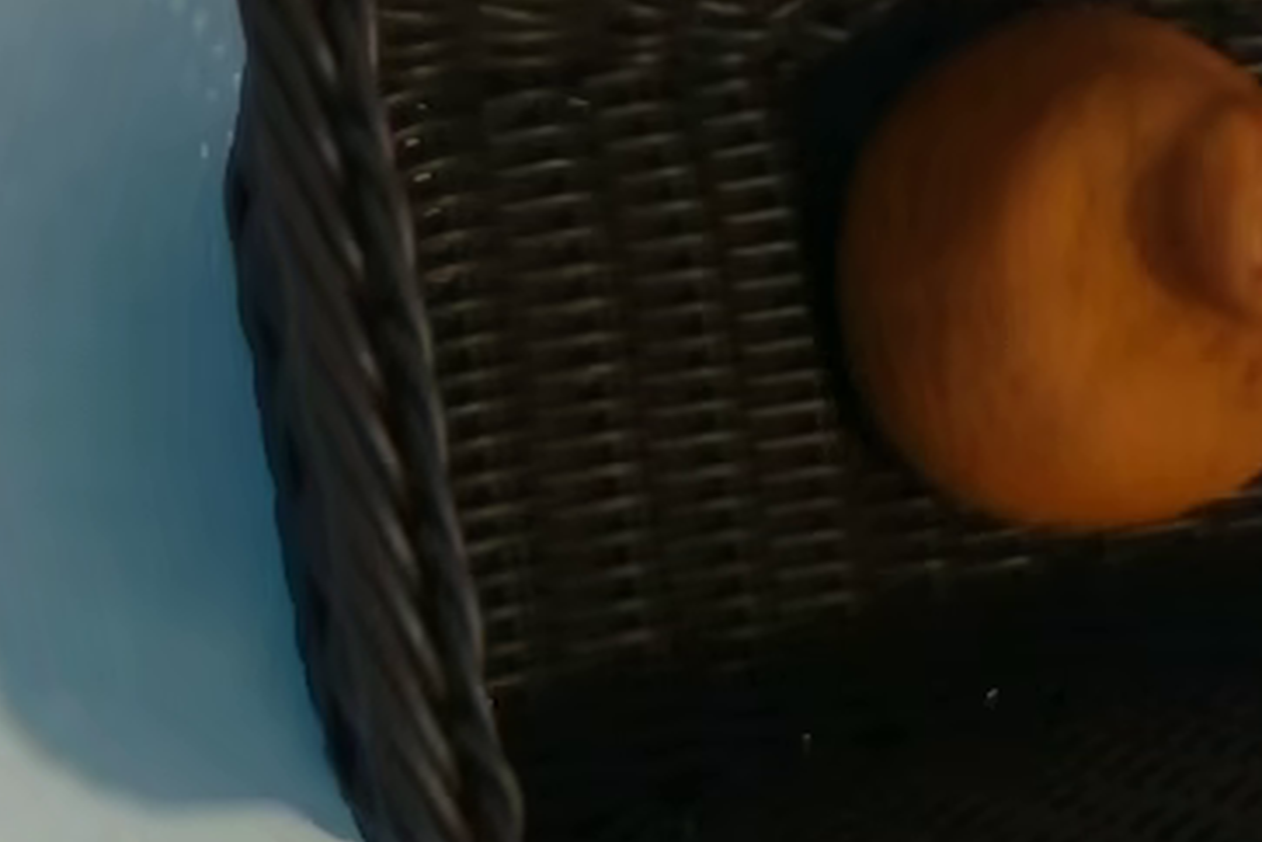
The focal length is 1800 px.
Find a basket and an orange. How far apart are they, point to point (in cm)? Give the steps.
Basket: at (352, 565), depth ≈ 15.3 cm
Orange: at (1096, 266), depth ≈ 18.9 cm
Offset across the image ≈ 8.3 cm
Depth offset = 18.9 - 15.3 = 3.6 cm
Total distance = sqrt(offset across the image^2 + depth offset^2) = sqrt(8.3^2 + 3.6^2) = 9.0 cm
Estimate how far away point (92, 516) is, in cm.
19.0
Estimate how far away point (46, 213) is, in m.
0.187
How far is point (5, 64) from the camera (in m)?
0.185
